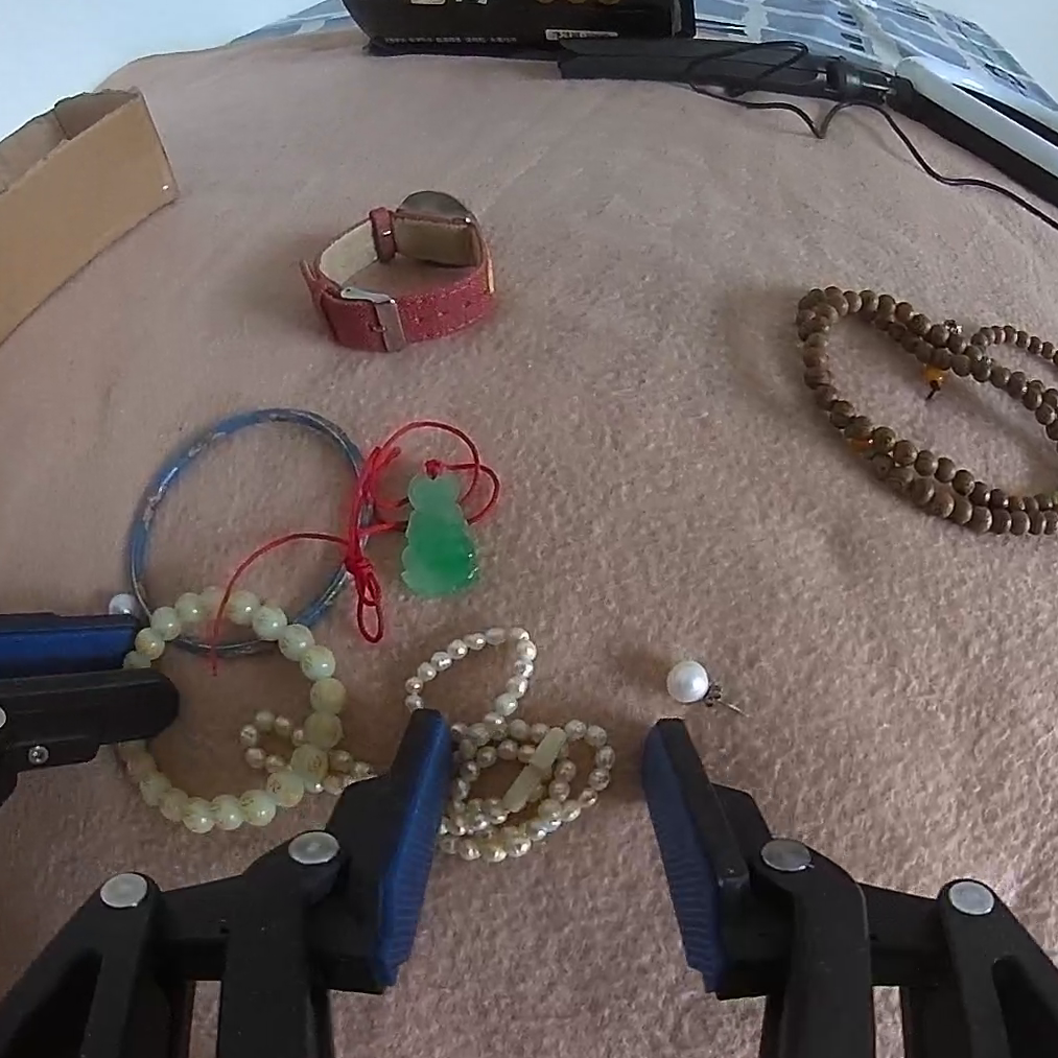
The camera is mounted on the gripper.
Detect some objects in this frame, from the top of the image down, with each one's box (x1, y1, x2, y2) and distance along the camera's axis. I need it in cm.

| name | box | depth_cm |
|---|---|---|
| red strap watch | [301, 191, 494, 352] | 18.5 |
| blue bangle | [127, 407, 365, 656] | 15.0 |
| green jade pendant | [402, 473, 479, 598] | 14.0 |
| pearl necklace | [118, 588, 373, 834] | 12.1 |
| pearl necklace | [404, 627, 615, 863] | 11.6 |
| pearl earring | [666, 659, 744, 715] | 12.4 |

